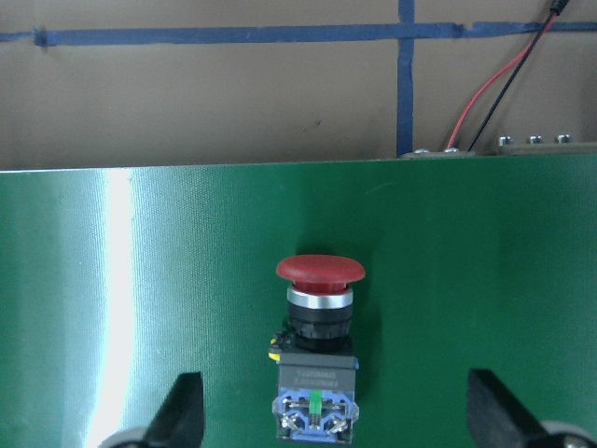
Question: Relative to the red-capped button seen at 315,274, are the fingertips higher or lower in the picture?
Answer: lower

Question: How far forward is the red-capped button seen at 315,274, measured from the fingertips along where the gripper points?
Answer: 37 mm

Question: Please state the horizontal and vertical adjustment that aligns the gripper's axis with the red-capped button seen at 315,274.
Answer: 5 mm left, 33 mm up

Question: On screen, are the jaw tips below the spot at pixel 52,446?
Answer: nope

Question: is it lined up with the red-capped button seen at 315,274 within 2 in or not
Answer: yep

